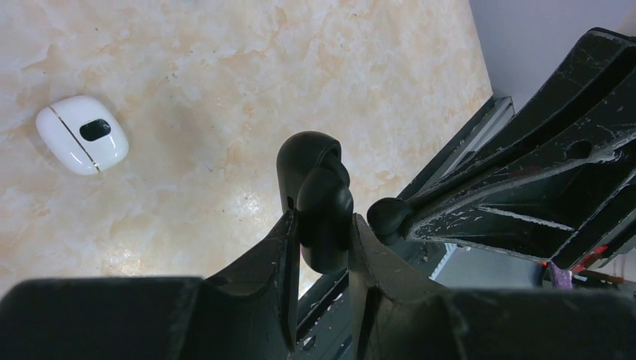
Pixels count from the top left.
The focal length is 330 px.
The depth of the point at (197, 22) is 29.5 centimetres.
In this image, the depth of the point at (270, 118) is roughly 34.3 centimetres.
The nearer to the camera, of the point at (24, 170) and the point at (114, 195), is the point at (24, 170).
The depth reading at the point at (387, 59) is 46.0 centimetres.
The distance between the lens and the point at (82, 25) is 24.2 centimetres.
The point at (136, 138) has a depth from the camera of 26.6 centimetres.
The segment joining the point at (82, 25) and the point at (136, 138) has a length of 9.0 centimetres.
